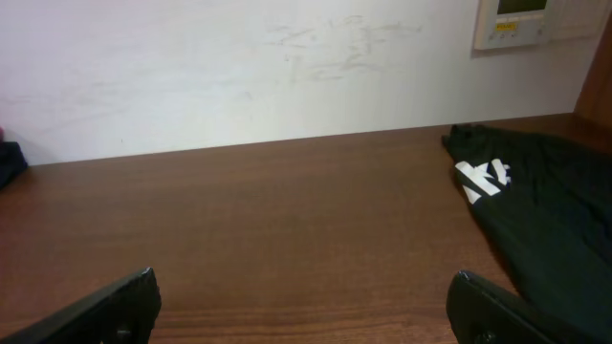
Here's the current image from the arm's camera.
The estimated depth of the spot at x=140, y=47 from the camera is 53.4 centimeters.
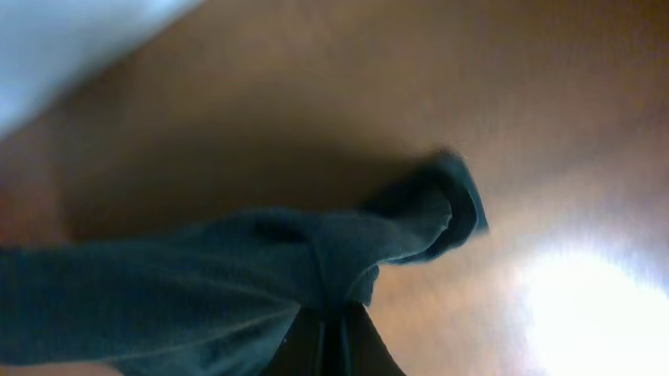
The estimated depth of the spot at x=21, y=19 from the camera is 38.1 centimeters.
